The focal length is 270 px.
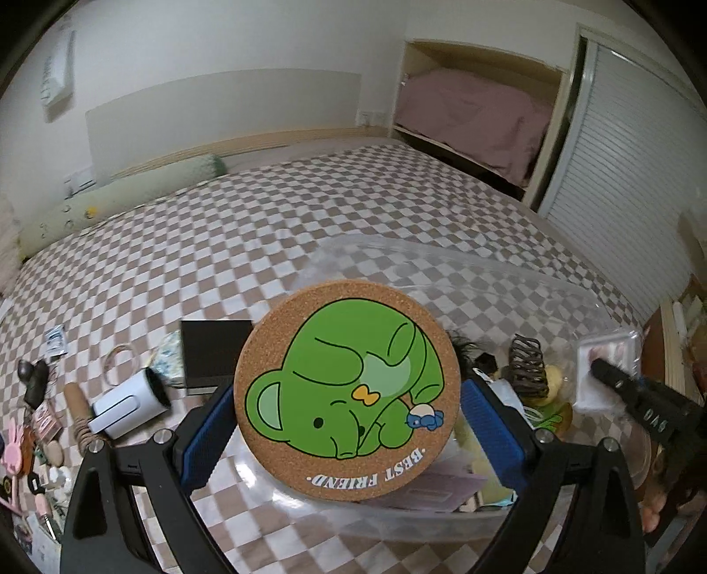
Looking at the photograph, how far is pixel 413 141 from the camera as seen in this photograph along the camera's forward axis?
1.192 metres

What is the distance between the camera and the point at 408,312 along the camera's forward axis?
10.9 cm

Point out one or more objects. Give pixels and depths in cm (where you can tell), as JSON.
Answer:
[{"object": "green bolster", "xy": [119, 208]}, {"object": "round cork coaster", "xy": [347, 389], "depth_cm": 10.1}, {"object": "white cylinder", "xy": [128, 404], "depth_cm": 24.9}, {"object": "black box", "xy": [212, 351], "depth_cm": 32.6}, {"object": "clear plastic container", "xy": [508, 274]}, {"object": "twine spool", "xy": [80, 411]}]

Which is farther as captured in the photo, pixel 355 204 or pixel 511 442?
pixel 355 204

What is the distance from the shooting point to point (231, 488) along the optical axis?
251 mm

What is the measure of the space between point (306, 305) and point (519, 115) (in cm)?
108.5

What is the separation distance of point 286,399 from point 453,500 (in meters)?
0.220

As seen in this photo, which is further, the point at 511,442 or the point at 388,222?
the point at 388,222

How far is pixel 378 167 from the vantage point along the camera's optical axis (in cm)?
92.9

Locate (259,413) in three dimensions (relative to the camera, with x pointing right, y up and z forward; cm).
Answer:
(-3.5, -4.3, 9.5)

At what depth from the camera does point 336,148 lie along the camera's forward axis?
3.340ft

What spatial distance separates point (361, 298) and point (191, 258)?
55.7cm

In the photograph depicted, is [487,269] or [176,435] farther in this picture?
[487,269]

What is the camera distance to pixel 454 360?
10.9 centimetres

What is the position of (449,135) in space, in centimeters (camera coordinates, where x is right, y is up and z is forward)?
(43.1, 73.0, 96.2)

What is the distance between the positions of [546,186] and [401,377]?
3.472 feet

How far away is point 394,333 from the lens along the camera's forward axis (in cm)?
10.7

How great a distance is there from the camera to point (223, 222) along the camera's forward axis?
24.66 inches
